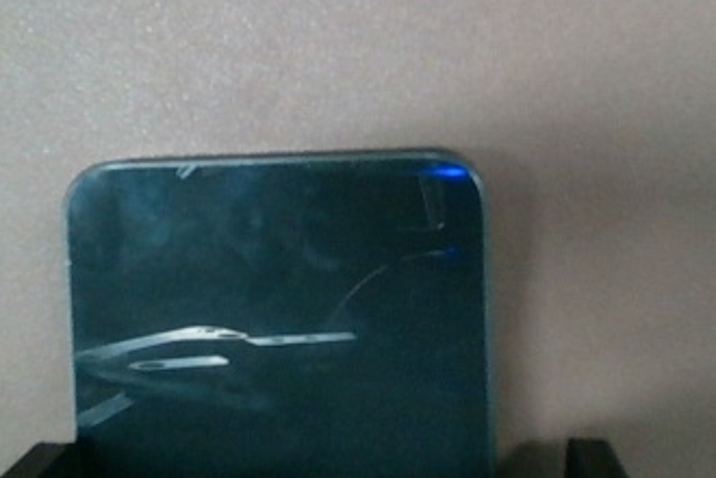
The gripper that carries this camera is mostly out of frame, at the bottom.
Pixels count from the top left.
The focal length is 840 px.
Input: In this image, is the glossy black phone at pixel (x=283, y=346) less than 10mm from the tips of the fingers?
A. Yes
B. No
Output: B
